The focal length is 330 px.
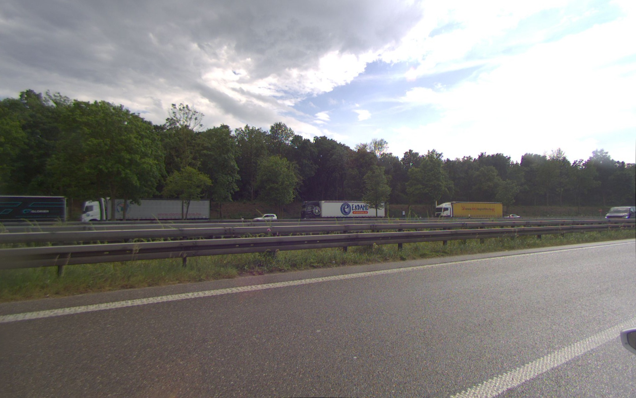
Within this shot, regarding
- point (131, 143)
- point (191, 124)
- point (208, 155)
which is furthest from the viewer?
point (208, 155)

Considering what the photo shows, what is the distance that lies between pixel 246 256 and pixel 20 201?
4937 centimetres

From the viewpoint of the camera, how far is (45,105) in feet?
167

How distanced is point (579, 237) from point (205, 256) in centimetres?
1557

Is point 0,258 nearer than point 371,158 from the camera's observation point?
Yes

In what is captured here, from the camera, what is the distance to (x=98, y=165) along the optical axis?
1197 inches

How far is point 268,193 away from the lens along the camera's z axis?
134 feet

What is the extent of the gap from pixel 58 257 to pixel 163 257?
1.81 metres

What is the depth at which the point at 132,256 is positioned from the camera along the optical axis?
19.2 ft

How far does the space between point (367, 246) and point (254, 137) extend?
230 ft

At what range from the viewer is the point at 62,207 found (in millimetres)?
43119

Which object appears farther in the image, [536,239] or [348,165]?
[348,165]

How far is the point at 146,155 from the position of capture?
32071 mm

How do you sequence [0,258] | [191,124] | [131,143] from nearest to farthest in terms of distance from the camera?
1. [0,258]
2. [131,143]
3. [191,124]

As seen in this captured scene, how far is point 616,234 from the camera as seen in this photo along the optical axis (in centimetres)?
1634

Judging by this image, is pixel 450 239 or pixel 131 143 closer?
pixel 450 239

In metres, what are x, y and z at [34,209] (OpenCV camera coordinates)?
(-36.51, 0.96, 41.69)

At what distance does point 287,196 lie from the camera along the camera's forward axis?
40.7 meters

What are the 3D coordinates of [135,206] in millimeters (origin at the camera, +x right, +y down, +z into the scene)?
(-26512, 730, 46775)

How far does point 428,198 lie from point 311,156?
3525cm

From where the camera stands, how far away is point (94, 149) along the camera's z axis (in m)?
32.2

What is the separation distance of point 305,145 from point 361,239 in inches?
2650

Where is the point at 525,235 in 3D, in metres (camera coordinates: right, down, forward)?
(8.43, 1.34, 13.41)
